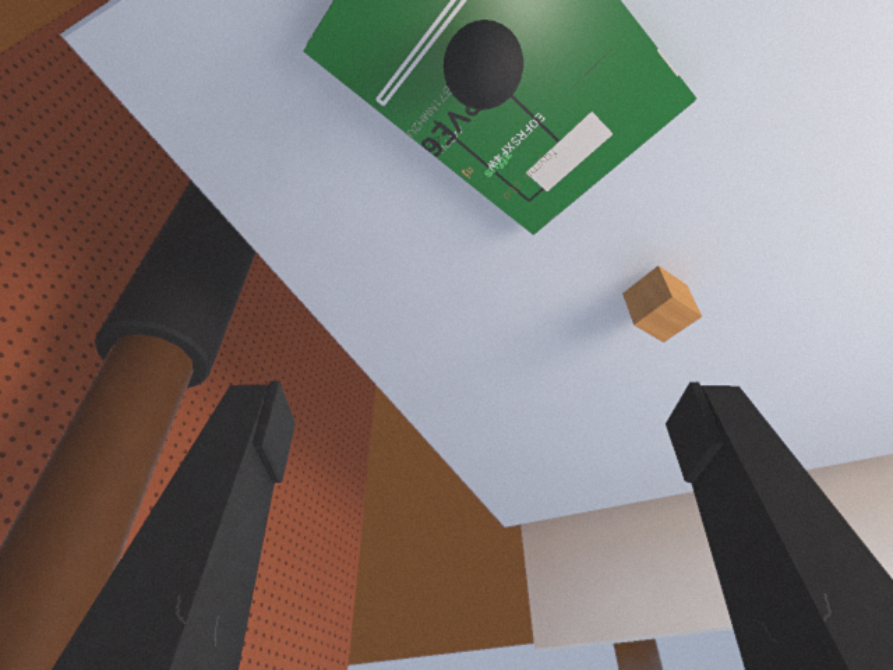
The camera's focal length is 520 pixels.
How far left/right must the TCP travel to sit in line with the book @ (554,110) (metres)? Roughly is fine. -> 0.05 m right.
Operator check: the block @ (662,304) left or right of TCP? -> Right.
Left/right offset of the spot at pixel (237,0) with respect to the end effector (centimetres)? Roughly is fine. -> 11 cm left.
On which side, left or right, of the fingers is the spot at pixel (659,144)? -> Right.
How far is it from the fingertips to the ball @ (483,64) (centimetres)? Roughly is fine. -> 18 cm.
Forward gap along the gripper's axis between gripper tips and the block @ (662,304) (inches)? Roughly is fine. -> 8 in.
